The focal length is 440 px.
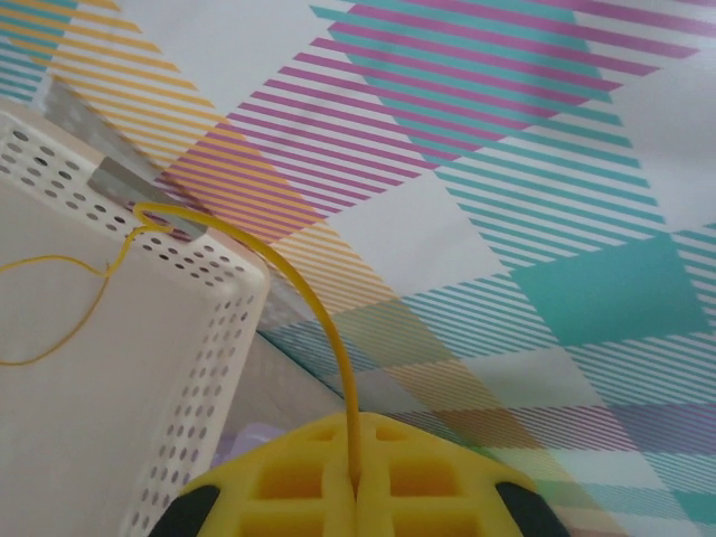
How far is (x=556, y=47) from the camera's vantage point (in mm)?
172

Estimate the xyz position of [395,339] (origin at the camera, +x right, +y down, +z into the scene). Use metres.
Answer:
(0.038, 0.060, 0.382)

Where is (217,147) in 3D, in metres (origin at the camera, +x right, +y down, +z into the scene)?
(-0.084, -0.077, 0.275)

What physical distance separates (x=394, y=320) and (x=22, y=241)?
277 millimetres

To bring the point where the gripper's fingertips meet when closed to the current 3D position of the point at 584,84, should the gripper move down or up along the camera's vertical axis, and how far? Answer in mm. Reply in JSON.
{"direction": "up", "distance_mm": 112}

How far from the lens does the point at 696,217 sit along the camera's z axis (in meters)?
0.207

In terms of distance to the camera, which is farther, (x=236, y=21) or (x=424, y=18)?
(x=236, y=21)

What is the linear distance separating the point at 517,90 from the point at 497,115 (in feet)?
0.048

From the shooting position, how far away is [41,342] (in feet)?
0.979

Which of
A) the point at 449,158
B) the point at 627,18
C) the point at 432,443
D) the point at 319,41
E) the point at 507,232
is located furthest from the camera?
the point at 507,232

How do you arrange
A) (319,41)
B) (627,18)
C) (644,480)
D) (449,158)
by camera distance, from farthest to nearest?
(644,480) > (449,158) > (319,41) > (627,18)

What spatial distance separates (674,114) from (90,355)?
0.373 metres

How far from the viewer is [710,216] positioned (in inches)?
8.05

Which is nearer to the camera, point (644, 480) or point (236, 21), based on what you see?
point (236, 21)

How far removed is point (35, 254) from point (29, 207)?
34mm

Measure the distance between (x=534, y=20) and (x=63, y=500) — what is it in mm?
381

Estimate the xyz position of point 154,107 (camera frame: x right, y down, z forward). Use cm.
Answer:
(-12.0, -9.9, 26.6)

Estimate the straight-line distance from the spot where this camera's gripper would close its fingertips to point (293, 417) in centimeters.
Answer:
36.8

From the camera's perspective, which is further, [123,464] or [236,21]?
[123,464]

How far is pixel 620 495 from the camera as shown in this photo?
485 mm

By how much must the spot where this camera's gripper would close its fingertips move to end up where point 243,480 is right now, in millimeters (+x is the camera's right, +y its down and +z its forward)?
(-17, -4, -29)

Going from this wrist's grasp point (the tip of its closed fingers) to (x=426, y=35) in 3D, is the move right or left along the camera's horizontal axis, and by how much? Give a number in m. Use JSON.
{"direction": "right", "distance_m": 0.031}

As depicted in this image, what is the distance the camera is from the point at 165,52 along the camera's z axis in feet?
0.765

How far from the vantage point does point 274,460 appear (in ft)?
0.231

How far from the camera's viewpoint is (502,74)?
187mm

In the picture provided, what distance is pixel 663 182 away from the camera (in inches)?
7.87

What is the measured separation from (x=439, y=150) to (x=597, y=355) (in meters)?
0.198
